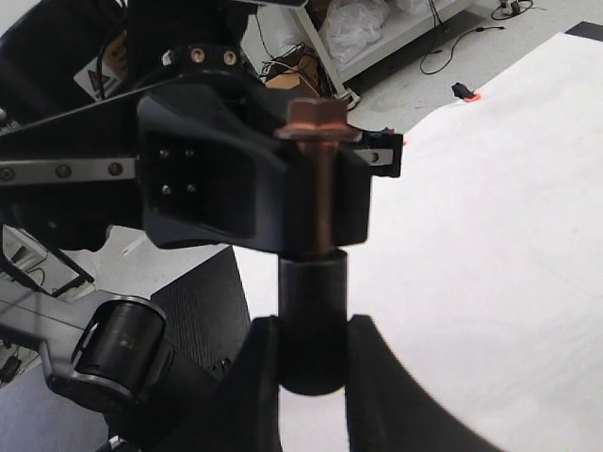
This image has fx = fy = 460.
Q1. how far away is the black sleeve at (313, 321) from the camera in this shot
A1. 0.107 meters.

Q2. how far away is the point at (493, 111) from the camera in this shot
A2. 0.636 meters.

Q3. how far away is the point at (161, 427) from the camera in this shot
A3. 0.469 meters.

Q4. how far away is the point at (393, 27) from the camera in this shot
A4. 2.291 meters.

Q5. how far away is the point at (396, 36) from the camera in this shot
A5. 2.214 meters.

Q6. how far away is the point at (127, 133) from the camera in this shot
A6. 0.152 meters.

